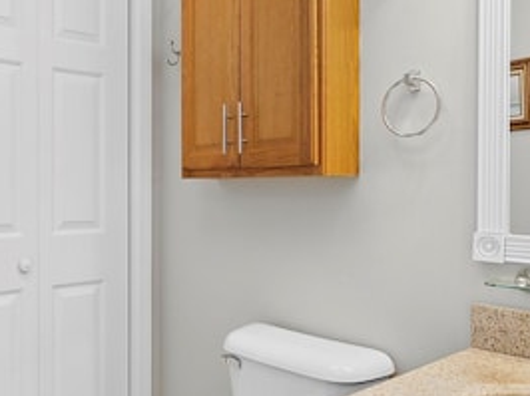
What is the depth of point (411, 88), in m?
1.55
